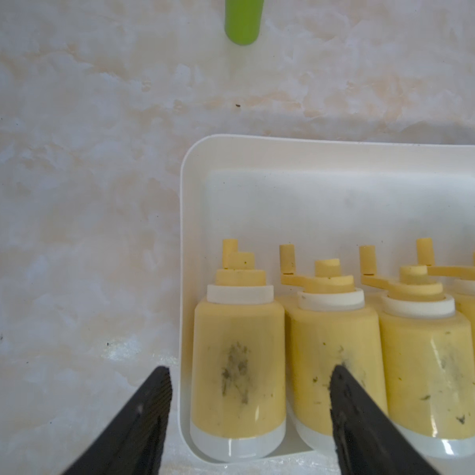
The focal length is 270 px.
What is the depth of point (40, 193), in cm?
19.6
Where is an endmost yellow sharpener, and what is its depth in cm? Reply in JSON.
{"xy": [238, 354], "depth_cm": 11.6}
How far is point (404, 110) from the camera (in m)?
0.240
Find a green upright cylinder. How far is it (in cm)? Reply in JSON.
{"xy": [243, 21], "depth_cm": 20.5}
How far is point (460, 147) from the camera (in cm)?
19.5
